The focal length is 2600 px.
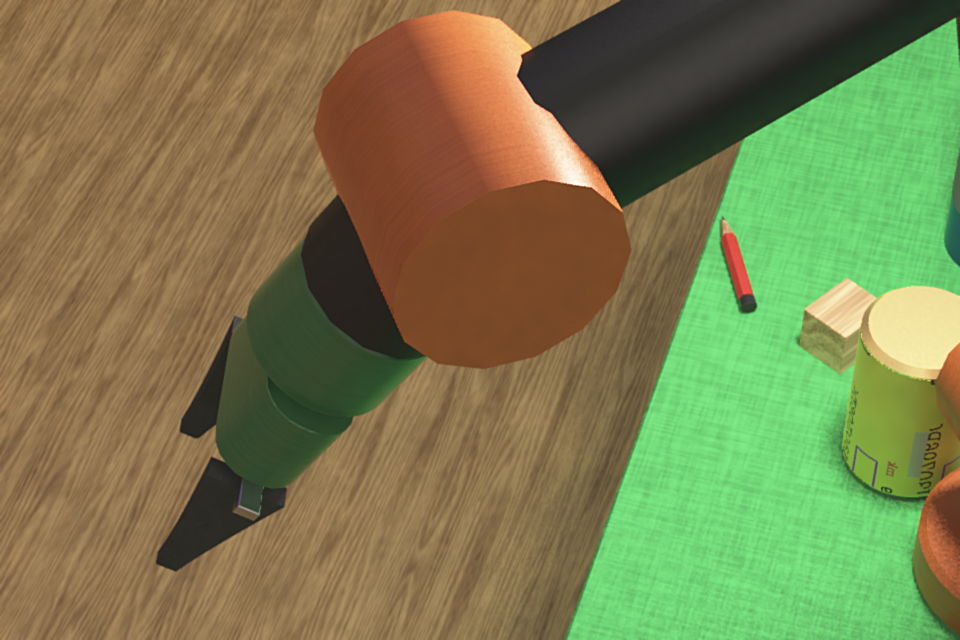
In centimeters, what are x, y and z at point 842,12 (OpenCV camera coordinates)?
(14.6, -12.4, 105.0)

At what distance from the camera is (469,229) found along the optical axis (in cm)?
97.7

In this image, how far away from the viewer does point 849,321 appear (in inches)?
62.87

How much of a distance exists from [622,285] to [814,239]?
3.262 ft

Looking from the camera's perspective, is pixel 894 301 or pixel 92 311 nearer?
pixel 894 301

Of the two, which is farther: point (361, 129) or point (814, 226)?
point (814, 226)

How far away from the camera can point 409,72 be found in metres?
1.019

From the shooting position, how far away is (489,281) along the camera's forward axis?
100.1 centimetres

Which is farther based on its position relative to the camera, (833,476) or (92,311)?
(92,311)

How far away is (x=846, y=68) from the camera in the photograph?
3.500 ft

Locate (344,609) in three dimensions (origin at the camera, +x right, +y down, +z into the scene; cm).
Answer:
(-12.4, 26.6, 239.0)

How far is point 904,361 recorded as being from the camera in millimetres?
1468

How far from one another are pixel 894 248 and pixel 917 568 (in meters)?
0.277

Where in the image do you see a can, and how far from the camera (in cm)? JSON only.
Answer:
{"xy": [902, 393], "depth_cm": 147.7}

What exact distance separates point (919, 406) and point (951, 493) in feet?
0.189

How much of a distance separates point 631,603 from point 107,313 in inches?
50.03

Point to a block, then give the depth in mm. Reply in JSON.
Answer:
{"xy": [835, 325], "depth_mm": 1594}

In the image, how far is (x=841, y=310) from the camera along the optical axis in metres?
1.604

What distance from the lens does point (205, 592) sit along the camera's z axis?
7.883 ft
